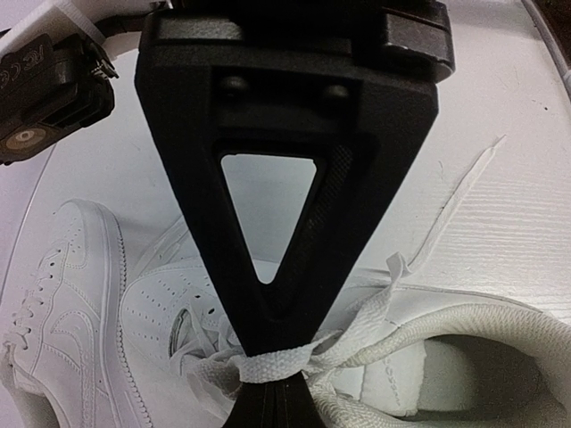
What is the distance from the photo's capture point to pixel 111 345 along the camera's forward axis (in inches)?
8.60

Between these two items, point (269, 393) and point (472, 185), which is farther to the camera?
point (472, 185)

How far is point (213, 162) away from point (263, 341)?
0.05 m

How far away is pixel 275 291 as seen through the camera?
0.08 metres

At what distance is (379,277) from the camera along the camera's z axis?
0.640 feet

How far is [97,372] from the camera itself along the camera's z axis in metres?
0.18

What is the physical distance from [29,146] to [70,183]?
344mm

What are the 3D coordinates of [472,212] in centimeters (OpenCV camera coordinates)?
(14.0, 0.3, 18.9)

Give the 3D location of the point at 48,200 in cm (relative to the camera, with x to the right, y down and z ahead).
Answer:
(-34.6, -1.3, 36.9)

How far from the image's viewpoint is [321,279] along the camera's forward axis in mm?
76

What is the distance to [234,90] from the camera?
0.06 m

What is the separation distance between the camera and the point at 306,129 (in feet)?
0.22

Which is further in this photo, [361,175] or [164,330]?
[164,330]

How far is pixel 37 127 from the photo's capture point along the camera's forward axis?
0.07 metres

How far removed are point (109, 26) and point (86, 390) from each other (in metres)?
0.22

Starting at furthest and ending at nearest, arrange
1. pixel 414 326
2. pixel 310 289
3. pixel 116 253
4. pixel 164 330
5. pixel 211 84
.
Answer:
pixel 116 253
pixel 164 330
pixel 414 326
pixel 310 289
pixel 211 84

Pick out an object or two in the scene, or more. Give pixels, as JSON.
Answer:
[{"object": "worked shoe", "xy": [429, 307]}]

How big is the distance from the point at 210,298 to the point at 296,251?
8.7 cm
